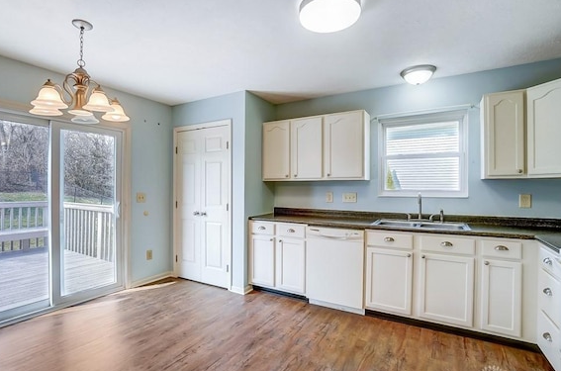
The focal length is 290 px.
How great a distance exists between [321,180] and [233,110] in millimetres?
1391

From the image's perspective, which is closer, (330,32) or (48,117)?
(330,32)

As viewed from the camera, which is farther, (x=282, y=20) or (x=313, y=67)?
(x=313, y=67)

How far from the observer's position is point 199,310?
2947 mm

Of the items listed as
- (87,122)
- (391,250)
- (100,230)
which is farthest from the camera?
(100,230)

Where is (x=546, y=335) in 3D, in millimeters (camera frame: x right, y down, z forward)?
(1887, 1068, 2120)

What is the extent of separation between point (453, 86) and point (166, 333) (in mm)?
3672

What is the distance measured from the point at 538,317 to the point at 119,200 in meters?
4.17

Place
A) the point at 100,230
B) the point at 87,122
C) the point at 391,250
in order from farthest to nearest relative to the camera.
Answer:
the point at 100,230 > the point at 391,250 > the point at 87,122

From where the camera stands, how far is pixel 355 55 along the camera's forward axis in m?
2.53

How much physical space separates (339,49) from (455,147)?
1.71 meters

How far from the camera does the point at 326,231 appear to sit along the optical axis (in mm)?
3061

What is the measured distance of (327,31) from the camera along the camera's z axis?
1.90 meters

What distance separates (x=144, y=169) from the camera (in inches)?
145

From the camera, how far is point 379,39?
224 centimetres

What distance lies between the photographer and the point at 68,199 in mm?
2956

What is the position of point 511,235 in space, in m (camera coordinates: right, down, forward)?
(1.81, 0.40, 2.33)

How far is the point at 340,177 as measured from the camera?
3303mm

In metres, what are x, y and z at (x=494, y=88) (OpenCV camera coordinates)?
(2.09, -0.95, 2.88)

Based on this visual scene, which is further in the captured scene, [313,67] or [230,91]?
[230,91]

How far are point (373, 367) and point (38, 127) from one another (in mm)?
3650

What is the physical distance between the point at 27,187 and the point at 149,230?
1417 mm

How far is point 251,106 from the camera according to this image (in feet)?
11.6
